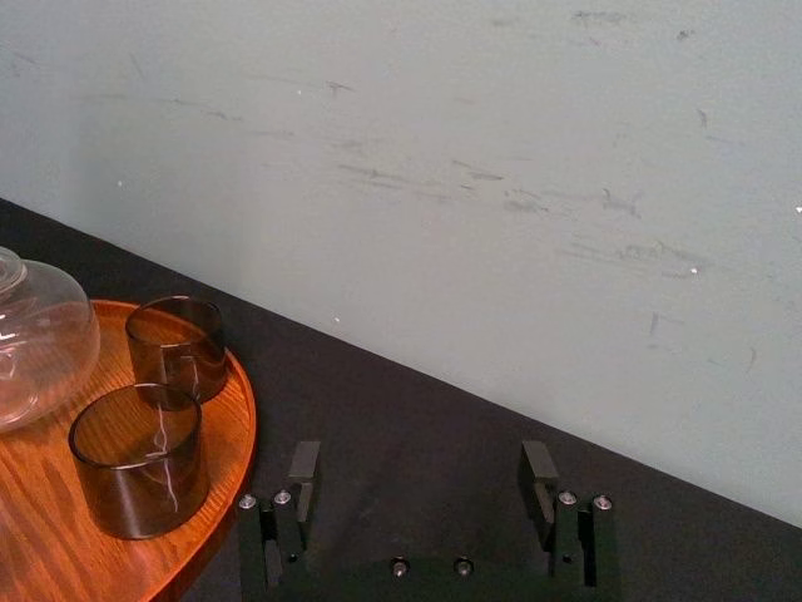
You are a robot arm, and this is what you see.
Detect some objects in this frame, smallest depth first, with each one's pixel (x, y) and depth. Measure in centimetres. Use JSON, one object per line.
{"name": "round wooden tray", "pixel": [52, 548], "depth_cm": 26.1}
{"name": "smoked glass cup", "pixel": [138, 455], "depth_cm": 30.9}
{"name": "clear glass teapot", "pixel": [49, 327], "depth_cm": 32.0}
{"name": "smoked glass cup", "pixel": [178, 341], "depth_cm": 38.8}

